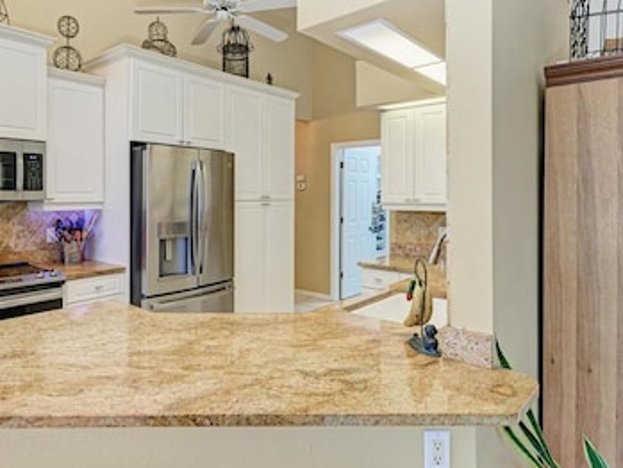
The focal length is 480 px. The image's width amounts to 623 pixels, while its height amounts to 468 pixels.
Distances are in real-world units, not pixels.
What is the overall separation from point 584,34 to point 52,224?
12.6 feet

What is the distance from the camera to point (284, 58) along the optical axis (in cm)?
622

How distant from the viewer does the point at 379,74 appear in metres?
4.44

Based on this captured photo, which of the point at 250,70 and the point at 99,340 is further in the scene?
the point at 250,70

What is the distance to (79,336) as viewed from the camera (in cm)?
161

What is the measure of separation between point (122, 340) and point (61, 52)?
3.14m

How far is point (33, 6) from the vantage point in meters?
3.48

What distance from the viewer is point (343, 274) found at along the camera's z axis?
272 inches

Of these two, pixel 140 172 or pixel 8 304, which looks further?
pixel 140 172

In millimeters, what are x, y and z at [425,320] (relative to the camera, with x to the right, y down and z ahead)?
(388, 297, 1825)

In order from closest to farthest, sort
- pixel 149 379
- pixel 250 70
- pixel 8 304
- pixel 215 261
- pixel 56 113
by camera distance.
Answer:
pixel 149 379, pixel 8 304, pixel 56 113, pixel 215 261, pixel 250 70

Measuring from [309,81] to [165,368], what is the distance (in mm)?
5899

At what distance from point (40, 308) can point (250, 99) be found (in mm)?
2795

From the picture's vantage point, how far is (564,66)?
2155mm

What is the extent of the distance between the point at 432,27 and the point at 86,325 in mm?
1791

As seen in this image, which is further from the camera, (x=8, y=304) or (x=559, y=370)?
(x=8, y=304)

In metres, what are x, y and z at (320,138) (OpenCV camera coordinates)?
(0.09, -1.36, 6.81)

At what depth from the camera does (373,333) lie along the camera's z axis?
5.96 feet

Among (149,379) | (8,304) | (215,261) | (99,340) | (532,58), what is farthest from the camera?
(215,261)

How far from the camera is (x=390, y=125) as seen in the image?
465 centimetres

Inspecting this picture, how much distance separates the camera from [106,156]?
12.0 feet

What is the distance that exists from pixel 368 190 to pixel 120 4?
14.3 feet

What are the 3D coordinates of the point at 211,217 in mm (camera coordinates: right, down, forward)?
(-871, -153, 4056)
